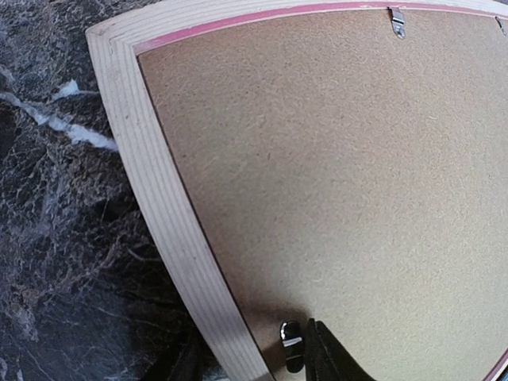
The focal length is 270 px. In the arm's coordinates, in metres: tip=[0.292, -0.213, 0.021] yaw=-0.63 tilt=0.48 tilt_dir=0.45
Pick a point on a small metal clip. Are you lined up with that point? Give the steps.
Small metal clip: at (398, 17)
Going straight down, the gripper lands at: (253, 335)
Gap right in the picture ~ 0.080 m
Gap up in the picture ~ 0.144 m
Picture right, in the arm's axes = (cos(yaw), sin(yaw)) = (cos(-0.63), sin(-0.63)) = (0.808, -0.589)
Picture up, in the arm's axes = (-sin(yaw), cos(yaw)) = (0.589, 0.808)
Move = gap right * picture right + gap up * picture up = 0.080 * (0.808, -0.589) + 0.144 * (0.589, 0.808) = (0.149, 0.069) m
Target = tip + move = (0.292, -0.213) + (0.149, 0.069) = (0.441, -0.144) m
Distance to move = sqrt(0.149**2 + 0.069**2) = 0.164 m
Lined up (within 0.02 m)? 0.164 >= 0.02, so no
